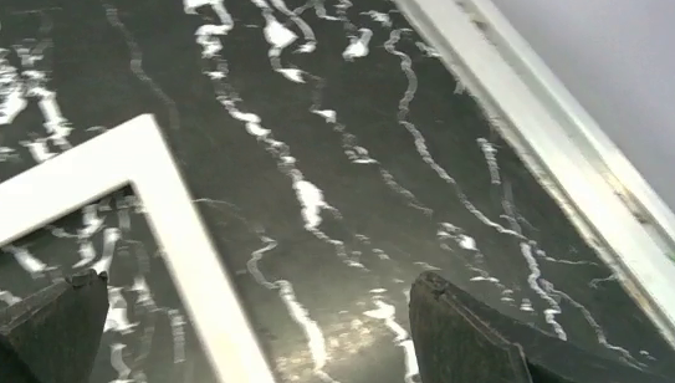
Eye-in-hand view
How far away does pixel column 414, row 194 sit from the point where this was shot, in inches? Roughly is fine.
Depth: 12 inches.
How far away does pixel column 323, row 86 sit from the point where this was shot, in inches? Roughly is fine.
Depth: 13 inches.
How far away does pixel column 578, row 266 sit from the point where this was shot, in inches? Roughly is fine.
Depth: 11 inches.
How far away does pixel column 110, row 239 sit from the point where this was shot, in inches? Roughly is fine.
Depth: 11 inches.
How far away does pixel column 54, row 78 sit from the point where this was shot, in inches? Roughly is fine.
Depth: 13 inches.
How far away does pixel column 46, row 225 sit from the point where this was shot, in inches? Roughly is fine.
Depth: 11 inches.
